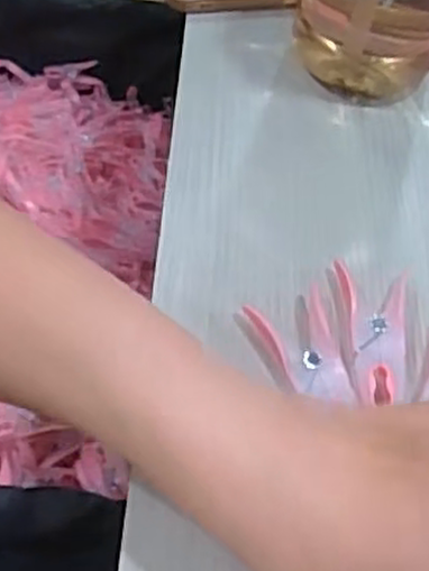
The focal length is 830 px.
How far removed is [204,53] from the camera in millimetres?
478

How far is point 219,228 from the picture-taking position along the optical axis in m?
0.406

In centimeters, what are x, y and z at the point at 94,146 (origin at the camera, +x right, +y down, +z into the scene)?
(-14.4, -16.8, 99.3)

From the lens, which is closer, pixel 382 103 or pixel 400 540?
pixel 400 540

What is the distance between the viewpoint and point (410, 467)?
254mm

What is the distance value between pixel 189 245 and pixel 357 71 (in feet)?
0.504

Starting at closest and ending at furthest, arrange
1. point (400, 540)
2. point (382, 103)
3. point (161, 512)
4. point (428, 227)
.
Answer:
1. point (400, 540)
2. point (161, 512)
3. point (428, 227)
4. point (382, 103)

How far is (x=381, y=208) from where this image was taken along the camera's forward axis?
0.419 metres

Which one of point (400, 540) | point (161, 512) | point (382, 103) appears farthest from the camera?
point (382, 103)

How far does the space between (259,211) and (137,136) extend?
0.645 meters

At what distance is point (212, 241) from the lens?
401mm

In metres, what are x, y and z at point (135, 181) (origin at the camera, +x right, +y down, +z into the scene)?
(-0.093, -0.123, 0.970)

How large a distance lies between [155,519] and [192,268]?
0.393 feet

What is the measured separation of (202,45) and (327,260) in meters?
0.169

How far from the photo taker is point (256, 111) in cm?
45.1

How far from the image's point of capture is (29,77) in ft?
3.641

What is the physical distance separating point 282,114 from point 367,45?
0.072m

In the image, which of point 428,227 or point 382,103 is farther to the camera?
point 382,103

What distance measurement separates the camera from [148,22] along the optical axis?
3.393 ft

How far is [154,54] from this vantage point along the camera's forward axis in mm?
1068

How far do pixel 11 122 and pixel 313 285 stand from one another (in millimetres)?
704

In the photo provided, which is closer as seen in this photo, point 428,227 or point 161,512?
point 161,512

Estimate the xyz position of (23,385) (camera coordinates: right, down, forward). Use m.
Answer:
(-0.067, 0.035, 0.299)
